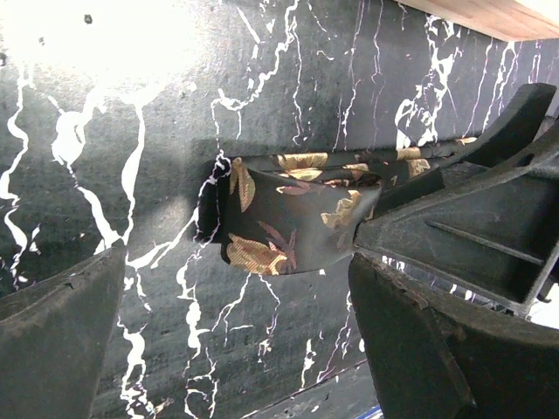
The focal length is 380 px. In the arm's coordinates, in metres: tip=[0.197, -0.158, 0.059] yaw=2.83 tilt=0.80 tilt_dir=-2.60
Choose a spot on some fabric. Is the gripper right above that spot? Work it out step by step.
Fabric: pixel (303, 196)
Where the gripper would land: (182, 225)
Gap right in the picture ≈ 0.037 m
Gap up in the picture ≈ 0.019 m
Picture right, in the arm's axes = (cos(yaw), sin(yaw)) = (cos(2.83), sin(2.83)) = (-0.952, 0.307)
Picture up, in the arm's axes = (-sin(yaw), cos(yaw)) = (-0.307, -0.952)
Move = gap right × picture right + gap up × picture up = 0.037 × (-0.952, 0.307) + 0.019 × (-0.307, -0.952) = (-0.041, -0.007) m
Target = tip + move = (0.197, -0.158) + (-0.041, -0.007) = (0.156, -0.165) m
Length of the move = √((-0.041)² + (-0.007)²) = 0.042 m
Lined up (within 0.02 m)? 0.042 ≥ 0.02, so no
